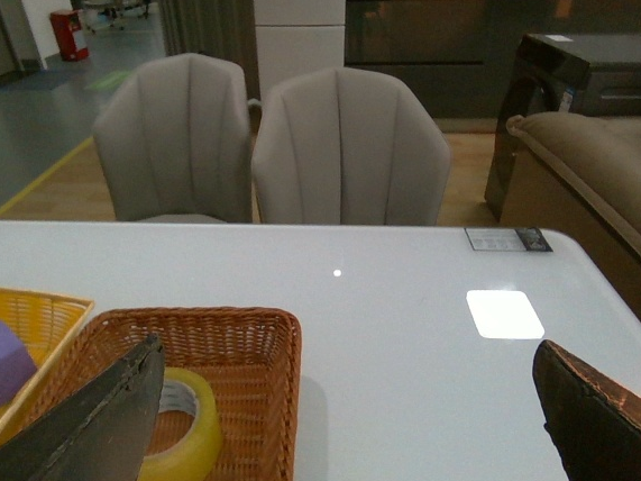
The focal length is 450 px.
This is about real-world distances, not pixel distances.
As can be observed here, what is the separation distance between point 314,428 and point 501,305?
358 mm

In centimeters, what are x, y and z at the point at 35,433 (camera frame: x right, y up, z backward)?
(-4.4, -3.0, -6.7)

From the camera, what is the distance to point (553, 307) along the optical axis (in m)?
0.670

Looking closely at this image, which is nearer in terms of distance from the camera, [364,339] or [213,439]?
[213,439]

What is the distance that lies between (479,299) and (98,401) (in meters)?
0.671

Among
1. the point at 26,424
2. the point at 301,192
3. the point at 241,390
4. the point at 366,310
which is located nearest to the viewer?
the point at 26,424

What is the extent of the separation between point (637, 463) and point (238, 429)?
1.424ft

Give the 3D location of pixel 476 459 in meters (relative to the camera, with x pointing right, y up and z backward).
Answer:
(0.160, -0.224, -0.453)

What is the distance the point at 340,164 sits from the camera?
1032 mm

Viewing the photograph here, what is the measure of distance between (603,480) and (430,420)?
0.446 m

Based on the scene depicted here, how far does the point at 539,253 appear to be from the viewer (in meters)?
0.792

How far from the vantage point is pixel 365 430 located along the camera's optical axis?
1.555 ft

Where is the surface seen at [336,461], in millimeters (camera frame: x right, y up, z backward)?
(16, -222, -442)

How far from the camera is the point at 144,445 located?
0.088 m

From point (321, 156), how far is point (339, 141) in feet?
0.177

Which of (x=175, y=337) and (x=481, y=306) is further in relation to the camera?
(x=481, y=306)

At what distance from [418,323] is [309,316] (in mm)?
154

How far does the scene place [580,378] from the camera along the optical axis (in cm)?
8.3

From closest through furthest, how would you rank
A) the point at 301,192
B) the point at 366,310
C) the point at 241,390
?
1. the point at 241,390
2. the point at 366,310
3. the point at 301,192

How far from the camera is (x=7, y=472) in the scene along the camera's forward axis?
0.196ft

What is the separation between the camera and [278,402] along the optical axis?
427 mm

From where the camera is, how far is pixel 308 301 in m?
0.664

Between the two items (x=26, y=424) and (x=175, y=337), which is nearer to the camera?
(x=26, y=424)
